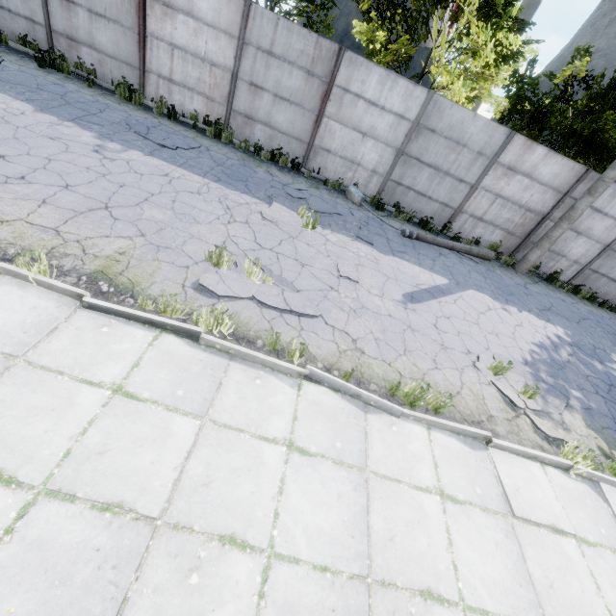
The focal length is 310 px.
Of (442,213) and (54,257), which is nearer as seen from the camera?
(54,257)

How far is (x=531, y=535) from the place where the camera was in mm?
3832

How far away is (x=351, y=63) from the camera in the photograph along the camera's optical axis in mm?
9484

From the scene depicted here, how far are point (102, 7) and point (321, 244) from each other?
10.3 m

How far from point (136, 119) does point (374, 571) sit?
11.9 metres

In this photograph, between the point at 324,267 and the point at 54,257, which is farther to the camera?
the point at 324,267

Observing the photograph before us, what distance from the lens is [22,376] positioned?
10.2 feet

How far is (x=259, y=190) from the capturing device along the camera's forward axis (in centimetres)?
872

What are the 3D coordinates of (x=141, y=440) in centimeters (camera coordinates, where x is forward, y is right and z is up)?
(305, -165, -131)

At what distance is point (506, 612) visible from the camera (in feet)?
10.2

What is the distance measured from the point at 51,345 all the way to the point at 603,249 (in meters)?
16.8

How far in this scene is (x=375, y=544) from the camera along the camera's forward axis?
3.13m

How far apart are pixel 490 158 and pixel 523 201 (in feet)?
7.06

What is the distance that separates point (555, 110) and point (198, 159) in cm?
1688

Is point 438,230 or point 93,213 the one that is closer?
point 93,213

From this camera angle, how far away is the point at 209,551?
263 cm

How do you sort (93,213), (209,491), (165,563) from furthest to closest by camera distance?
(93,213) → (209,491) → (165,563)

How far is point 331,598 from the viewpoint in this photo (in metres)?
2.70

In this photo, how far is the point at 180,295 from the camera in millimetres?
4691

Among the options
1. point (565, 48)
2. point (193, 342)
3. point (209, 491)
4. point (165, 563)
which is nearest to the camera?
point (165, 563)

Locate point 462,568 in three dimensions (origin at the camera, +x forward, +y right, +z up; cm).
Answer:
(326, 164, -276)

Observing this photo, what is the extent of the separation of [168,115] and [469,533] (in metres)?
13.1

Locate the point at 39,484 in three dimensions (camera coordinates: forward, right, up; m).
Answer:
(2.56, -2.23, -1.47)
